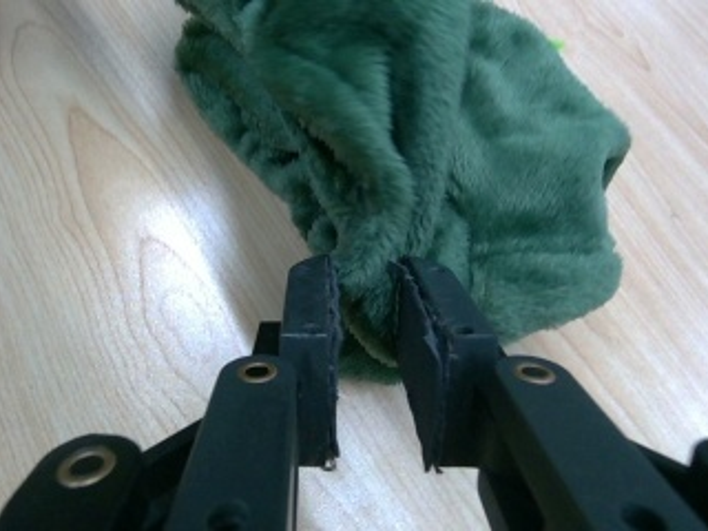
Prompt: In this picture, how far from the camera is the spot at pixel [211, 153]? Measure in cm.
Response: 17.1 centimetres.

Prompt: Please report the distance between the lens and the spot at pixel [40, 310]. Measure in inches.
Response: 5.2 inches, roughly.

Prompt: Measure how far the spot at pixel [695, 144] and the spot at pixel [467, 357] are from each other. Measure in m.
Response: I'd say 0.254 metres.

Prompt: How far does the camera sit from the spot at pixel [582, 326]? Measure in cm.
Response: 19.0 centimetres.

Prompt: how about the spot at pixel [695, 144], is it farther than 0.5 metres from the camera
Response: no

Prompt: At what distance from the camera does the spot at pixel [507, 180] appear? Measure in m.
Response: The camera is 0.130 metres from the spot at pixel [507, 180].

